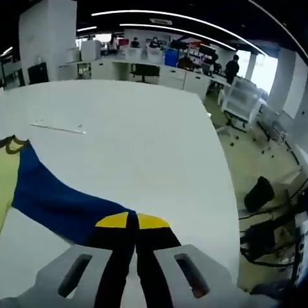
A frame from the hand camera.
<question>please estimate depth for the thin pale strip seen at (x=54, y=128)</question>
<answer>About 37.6 cm from the camera.</answer>
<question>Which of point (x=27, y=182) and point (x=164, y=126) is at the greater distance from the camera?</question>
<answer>Point (x=164, y=126), I'd say.</answer>
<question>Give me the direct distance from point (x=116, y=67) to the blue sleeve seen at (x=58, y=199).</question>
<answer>Approximately 242.2 cm.</answer>
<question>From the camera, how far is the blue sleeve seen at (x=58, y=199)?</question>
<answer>It's 21.8 cm away.</answer>
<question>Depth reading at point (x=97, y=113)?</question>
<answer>Depth: 47.0 cm.</answer>
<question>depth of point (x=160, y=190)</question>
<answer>Its depth is about 28.7 cm.</answer>
